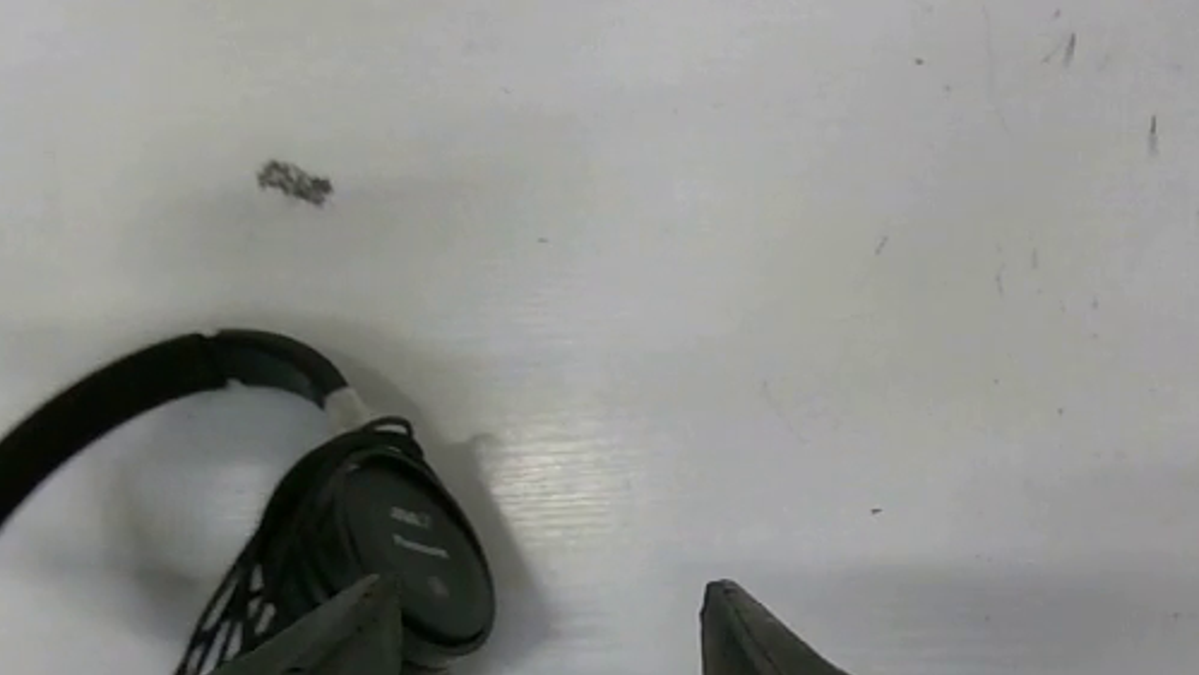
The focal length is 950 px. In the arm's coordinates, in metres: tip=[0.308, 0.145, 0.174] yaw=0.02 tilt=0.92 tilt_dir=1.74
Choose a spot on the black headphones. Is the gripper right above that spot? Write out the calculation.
Black headphones: at (361, 510)
Where the gripper would land: (665, 558)
Gap right in the picture: about -0.073 m
Gap up in the picture: about 0.014 m
Picture right, in the arm's axes = (cos(yaw), sin(yaw)) = (cos(0.02), sin(0.02)) = (1.000, 0.020)
Picture up, in the arm's axes = (-sin(yaw), cos(yaw)) = (-0.020, 1.000)
Move = gap right * picture right + gap up * picture up = -0.073 * (1.000, 0.020) + 0.014 * (-0.020, 1.000) = (-0.073, 0.013) m
Target = tip + move = (0.308, 0.145) + (-0.073, 0.013) = (0.235, 0.158) m
Length of the move = sqrt((-0.073)^2 + 0.013^2) = 0.074 m
Lined up (within 0.02 m)? 0.074 >= 0.02, so no
